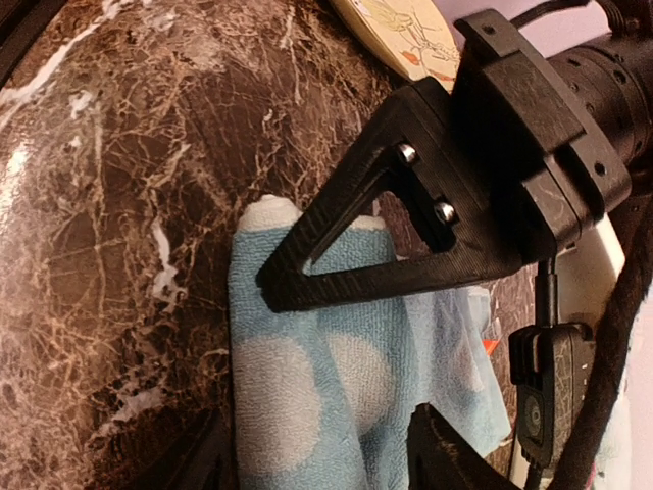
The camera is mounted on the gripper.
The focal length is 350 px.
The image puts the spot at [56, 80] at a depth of 9.5 centimeters.
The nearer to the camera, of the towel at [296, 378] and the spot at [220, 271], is the towel at [296, 378].
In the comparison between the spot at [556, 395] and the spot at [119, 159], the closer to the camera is the spot at [556, 395].
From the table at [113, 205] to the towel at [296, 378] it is 8.4 centimeters.
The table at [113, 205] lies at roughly 10.6 centimeters from the camera.
